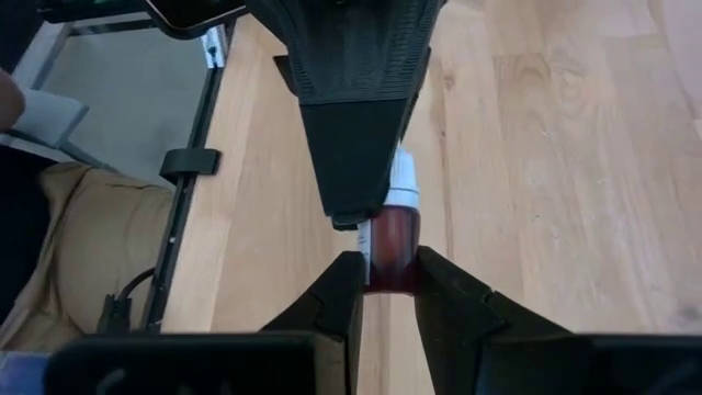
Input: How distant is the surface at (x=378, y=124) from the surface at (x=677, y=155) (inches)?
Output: 11.5 in
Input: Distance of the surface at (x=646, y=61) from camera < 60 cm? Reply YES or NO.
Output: YES
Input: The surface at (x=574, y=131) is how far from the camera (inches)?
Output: 11.1 in
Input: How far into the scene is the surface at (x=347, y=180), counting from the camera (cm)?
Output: 8.9 cm
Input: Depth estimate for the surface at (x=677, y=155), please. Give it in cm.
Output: 26.1 cm
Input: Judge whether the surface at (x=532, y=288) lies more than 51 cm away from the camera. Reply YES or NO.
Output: NO
